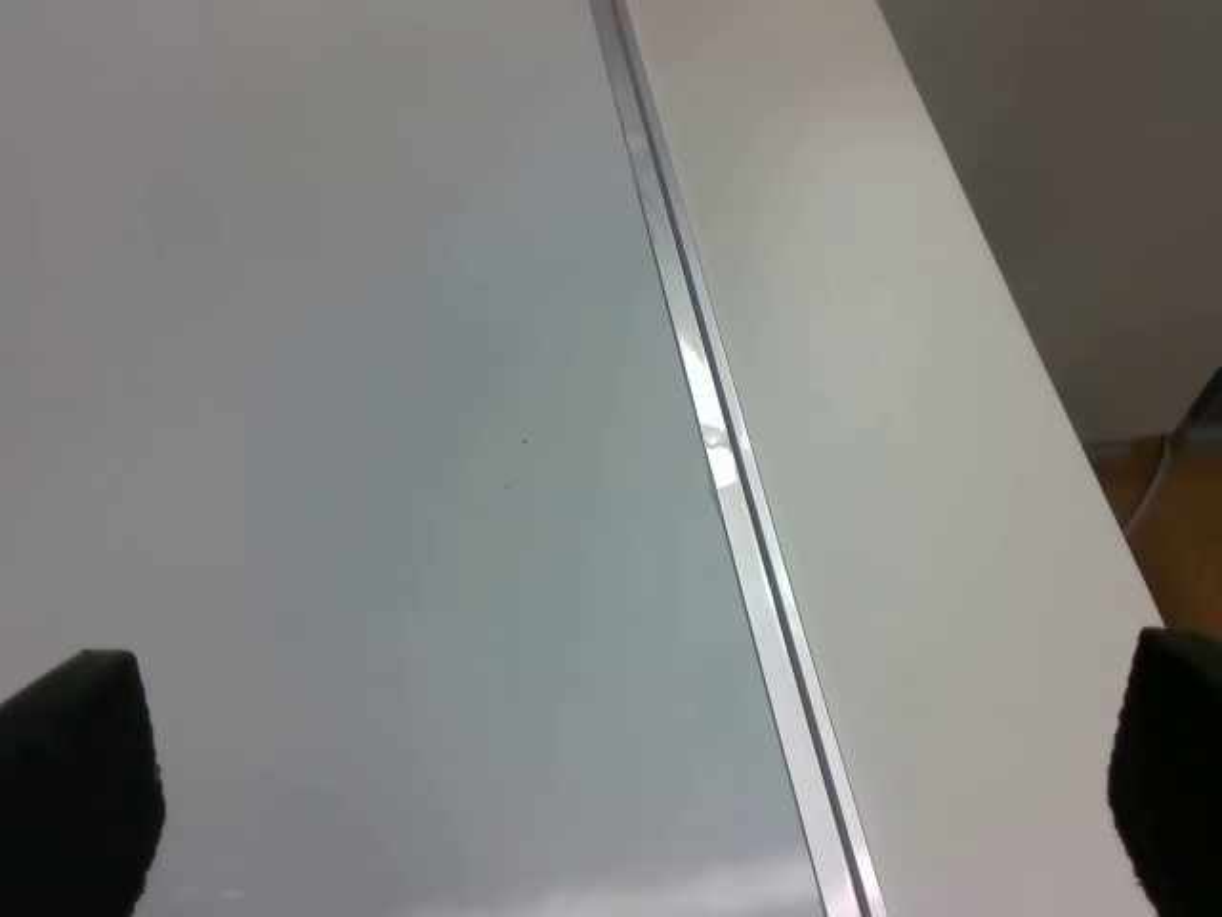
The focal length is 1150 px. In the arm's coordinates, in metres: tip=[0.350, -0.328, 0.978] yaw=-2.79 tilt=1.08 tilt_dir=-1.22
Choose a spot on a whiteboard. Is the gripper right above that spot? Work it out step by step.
Whiteboard: pixel (350, 438)
Going straight down, the gripper lands: below the image
Error right in the image ≈ -0.098 m
Error up in the image ≈ 0.219 m
Image right, in the arm's axes = (cos(yaw), sin(yaw)) = (cos(-2.79), sin(-2.79)) = (-0.939, -0.344)
Image up, in the arm's axes = (-sin(yaw), cos(yaw)) = (0.344, -0.939)
Move = error right × image right + error up × image up = -0.098 × (-0.939, -0.344) + 0.219 × (0.344, -0.939) = (0.167, -0.172) m
New position = tip + move = (0.350, -0.328) + (0.167, -0.172) = (0.517, -0.500) m
Length of the move = √(0.167² + (-0.172)²) = 0.240 m
Lined up (within 0.02 m)? 0.240 ≥ 0.02, so no
